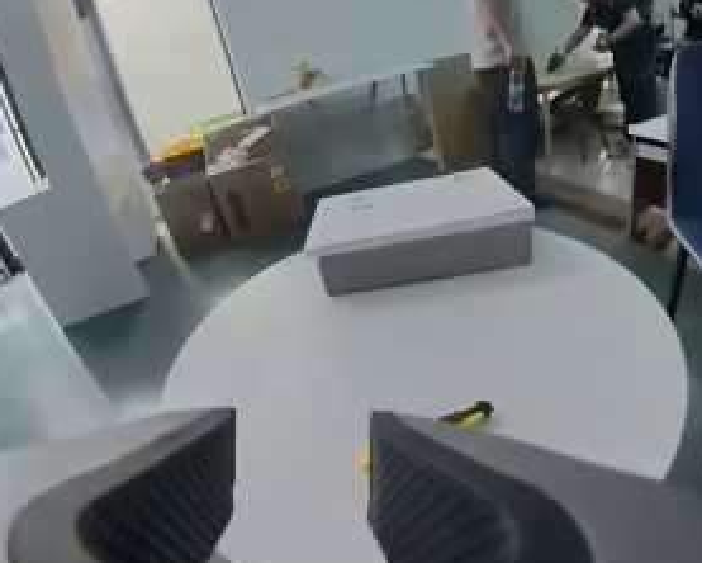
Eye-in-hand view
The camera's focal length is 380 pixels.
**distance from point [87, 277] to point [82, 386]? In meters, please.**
Looks like 0.643 meters.

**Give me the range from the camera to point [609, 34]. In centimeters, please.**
The depth is 216.6 centimeters.

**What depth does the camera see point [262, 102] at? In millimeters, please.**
About 2575 millimeters.

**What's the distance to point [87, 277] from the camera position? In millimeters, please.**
Somewhere near 1778 millimeters.

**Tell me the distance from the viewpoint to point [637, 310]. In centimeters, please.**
31.9 centimeters, roughly.

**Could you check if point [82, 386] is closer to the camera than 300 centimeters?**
yes

